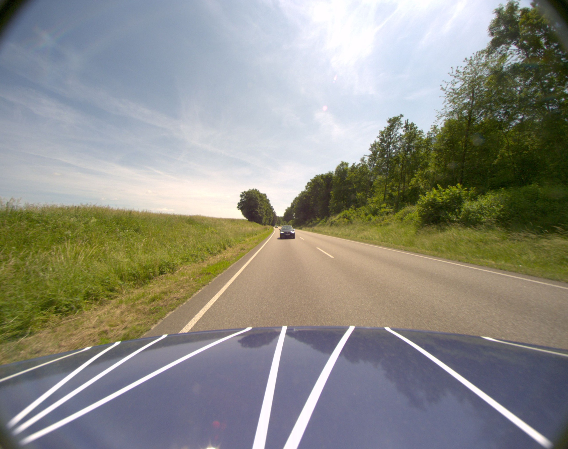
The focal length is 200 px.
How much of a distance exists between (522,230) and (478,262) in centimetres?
399

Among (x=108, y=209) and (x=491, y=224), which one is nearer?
(x=491, y=224)

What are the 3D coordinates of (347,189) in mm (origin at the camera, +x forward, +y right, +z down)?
(64110, 20002, -11879)

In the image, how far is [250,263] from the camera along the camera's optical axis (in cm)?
910

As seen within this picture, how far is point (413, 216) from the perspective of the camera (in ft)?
63.8

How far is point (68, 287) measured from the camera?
3.98 m

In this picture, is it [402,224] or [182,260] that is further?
[402,224]

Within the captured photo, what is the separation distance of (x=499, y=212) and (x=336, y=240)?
11.8 metres

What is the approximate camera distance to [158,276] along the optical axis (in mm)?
6418

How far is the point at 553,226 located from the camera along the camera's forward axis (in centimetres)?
903

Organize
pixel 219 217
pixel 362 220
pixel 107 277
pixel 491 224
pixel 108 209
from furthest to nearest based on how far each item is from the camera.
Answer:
pixel 219 217, pixel 362 220, pixel 108 209, pixel 491 224, pixel 107 277

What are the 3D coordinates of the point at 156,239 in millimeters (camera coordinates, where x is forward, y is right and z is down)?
(10989, -7071, 680)

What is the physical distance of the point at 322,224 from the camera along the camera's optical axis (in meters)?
57.1

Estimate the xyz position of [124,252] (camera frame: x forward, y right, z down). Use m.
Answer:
(8.25, -6.64, 1.07)

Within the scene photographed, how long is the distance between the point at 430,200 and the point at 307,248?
36.3 feet

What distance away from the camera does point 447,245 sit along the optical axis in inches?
434

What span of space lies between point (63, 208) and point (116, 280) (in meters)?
8.94

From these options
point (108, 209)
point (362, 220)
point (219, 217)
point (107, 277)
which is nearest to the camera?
point (107, 277)

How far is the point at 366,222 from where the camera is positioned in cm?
2791

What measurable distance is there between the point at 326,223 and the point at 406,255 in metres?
44.5

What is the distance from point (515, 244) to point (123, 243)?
18339mm

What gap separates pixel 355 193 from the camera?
60.4 meters

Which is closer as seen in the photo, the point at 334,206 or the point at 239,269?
the point at 239,269
